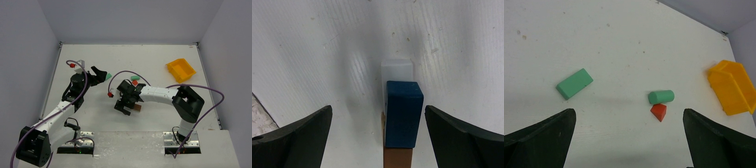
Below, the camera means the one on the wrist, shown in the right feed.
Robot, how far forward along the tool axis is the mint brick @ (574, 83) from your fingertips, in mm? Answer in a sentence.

The mint brick @ (574, 83) lies ahead of the gripper tips, along the gripper axis, by 135 millimetres.

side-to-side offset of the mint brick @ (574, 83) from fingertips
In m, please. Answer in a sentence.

With respect to the gripper tips, the lateral displacement of the mint brick @ (574, 83) is 0.099 metres left.

